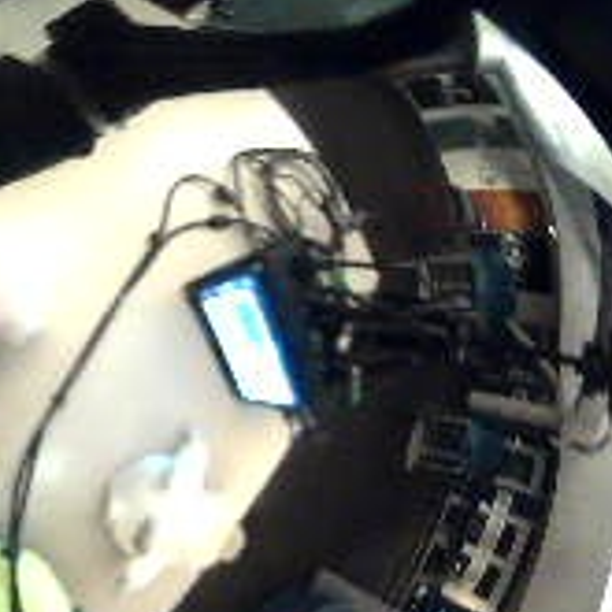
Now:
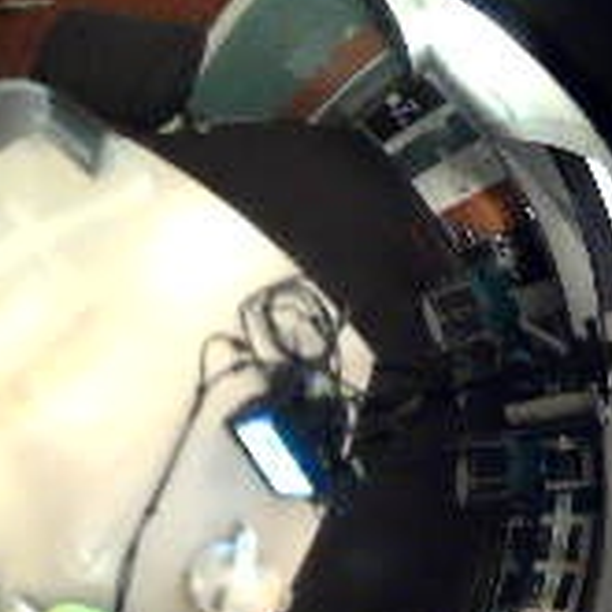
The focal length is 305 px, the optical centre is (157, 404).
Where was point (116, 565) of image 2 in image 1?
[12, 469]
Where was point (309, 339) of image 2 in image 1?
[315, 223]
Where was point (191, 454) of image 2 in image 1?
[127, 327]
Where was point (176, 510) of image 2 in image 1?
[97, 403]
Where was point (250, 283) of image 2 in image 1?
[252, 143]
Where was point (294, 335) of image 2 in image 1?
[297, 212]
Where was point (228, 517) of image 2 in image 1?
[170, 422]
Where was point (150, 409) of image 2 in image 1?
[80, 251]
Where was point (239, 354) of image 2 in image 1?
[222, 207]
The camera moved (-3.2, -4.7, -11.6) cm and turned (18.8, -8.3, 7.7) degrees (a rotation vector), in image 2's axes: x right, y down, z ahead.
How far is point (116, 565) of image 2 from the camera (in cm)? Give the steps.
Match in image 1: (12, 469)
Lens distortion: too large to triangulate
Depth ~ 33.5 cm
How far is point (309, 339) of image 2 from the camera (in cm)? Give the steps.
Match in image 1: (315, 223)
Lens distortion: too large to triangulate
Depth ~ 48.9 cm
